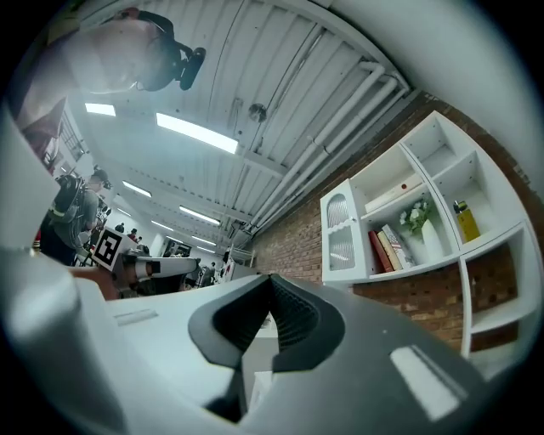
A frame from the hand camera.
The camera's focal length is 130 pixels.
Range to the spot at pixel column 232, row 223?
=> approx. 3.9 metres
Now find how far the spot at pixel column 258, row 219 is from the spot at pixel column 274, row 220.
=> approx. 0.4 metres
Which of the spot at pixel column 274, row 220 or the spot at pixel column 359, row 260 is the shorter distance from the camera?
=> the spot at pixel column 359, row 260
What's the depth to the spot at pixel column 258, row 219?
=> approx. 3.0 metres
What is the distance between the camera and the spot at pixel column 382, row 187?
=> approx. 0.7 metres
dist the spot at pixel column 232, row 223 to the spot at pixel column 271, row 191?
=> approx. 2.0 metres
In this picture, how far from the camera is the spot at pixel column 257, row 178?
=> approx. 2.3 metres
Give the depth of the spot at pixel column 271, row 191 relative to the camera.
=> approx. 2.6 metres
